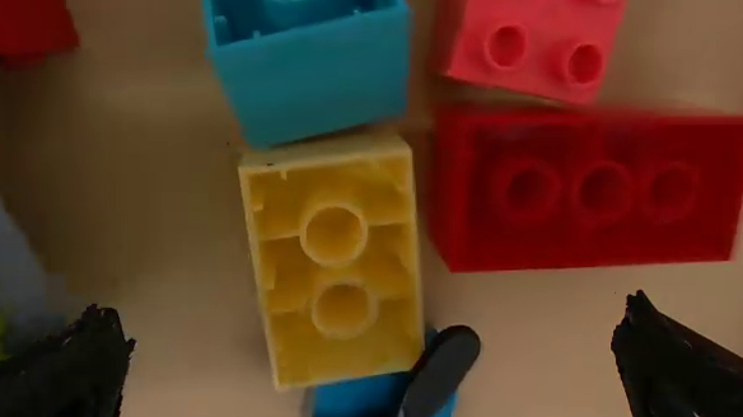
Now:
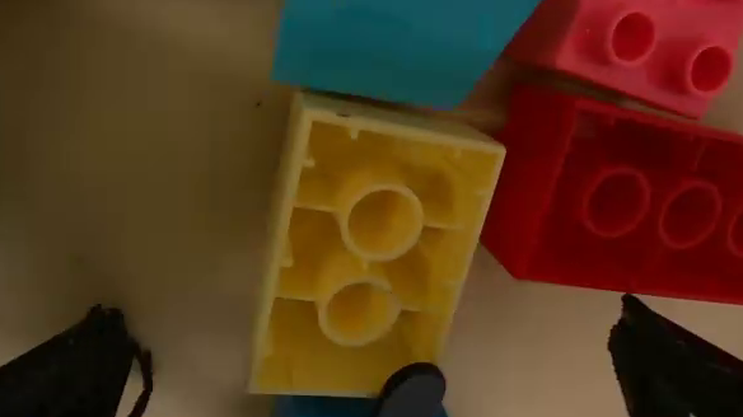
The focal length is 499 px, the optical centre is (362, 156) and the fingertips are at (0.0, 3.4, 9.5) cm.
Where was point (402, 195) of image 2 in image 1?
[343, 208]
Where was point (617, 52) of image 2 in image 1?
[498, 61]
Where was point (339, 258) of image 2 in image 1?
[311, 267]
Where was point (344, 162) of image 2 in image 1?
[294, 190]
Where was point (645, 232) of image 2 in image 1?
[563, 214]
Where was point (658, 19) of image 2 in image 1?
[527, 30]
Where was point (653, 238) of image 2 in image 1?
[572, 218]
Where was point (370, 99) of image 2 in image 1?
[317, 136]
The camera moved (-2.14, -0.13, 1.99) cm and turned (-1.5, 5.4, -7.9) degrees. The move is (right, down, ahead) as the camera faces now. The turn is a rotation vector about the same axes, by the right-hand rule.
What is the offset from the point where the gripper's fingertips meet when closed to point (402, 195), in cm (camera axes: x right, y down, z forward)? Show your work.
In image 1: (343, 208)
Lens distortion: small
Without the rotation = (343, 208) rotated by (1.5, -5.4, 7.9) degrees = (290, 189)
Shift in x = 290 − 402 = -112 px
Pixels from centre = 290 − 362 = -72 px
Depth = (focal length × move right − pixels from centre × move ahead) ÷ shift = (499 × (-2.14) − (-72) × 1.99) ÷ (-112) = (-1067.86 − (-143.28)) ÷ (-112) = -924.58 ÷ (-112) = 8.3 cm
Right of the camera = (x − centre x) × depth ÷ focal length = (402 − 362) × 8.3 ÷ 499 = 0.7 cm
Down from the camera = (y − centre y) × depth ÷ focal length = (195 − 156) × 8.3 ÷ 499 = 0.6 cm
From the fingertips = (right, down, depth) − fingertips = (0.7, 0.6, 8.3) − (0.0, 3.4, 9.5) = (0.7, -2.8, -1.2) cm
Between the fingers? no
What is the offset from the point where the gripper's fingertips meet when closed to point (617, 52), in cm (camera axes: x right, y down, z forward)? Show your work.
In image 1: (498, 61)
Lens distortion: small
Without the rotation = (498, 61) rotated by (1.5, -5.4, 7.9) degrees = (462, 66)
Shift in x = 462 − 617 = -155 px
Pixels from centre = 462 − 362 = 100 px
Depth = (focal length × move right − pixels from centre × move ahead) ÷ shift = (499 × (-2.14) − 100 × 1.99) ÷ (-155) = (-1067.86 − 199) ÷ (-155) = -1266.86 ÷ (-155) = 8.2 cm
Right of the camera = (x − centre x) × depth ÷ focal length = (617 − 362) × 8.2 ÷ 499 = 4.2 cm
Down from the camera = (y − centre y) × depth ÷ focal length = (52 − 156) × 8.2 ÷ 499 = -1.7 cm
From the fingertips = (right, down, depth) − fingertips = (4.2, -1.7, 8.2) − (0.0, 3.4, 9.5) = (4.2, -5.1, -1.3) cm
Between the fingers? no
